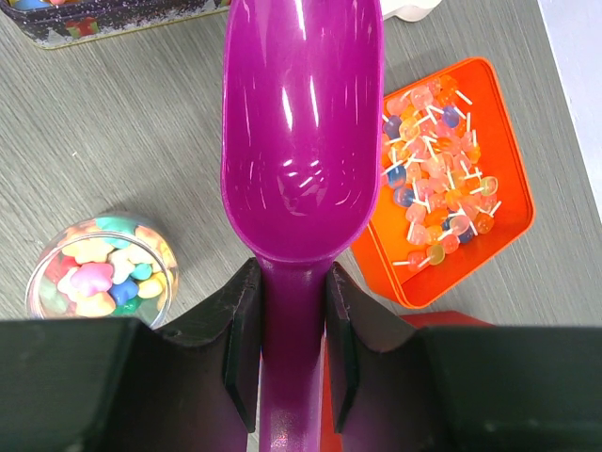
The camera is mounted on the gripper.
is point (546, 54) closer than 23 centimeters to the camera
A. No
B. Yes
A. No
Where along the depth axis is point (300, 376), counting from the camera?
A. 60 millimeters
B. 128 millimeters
B. 128 millimeters
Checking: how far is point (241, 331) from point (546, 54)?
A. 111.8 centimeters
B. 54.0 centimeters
B. 54.0 centimeters
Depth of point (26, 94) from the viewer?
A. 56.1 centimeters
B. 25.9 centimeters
B. 25.9 centimeters
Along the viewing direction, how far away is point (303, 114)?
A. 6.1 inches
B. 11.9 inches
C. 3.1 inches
A. 6.1 inches
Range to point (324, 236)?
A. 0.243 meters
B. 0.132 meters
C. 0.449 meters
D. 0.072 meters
B. 0.132 meters
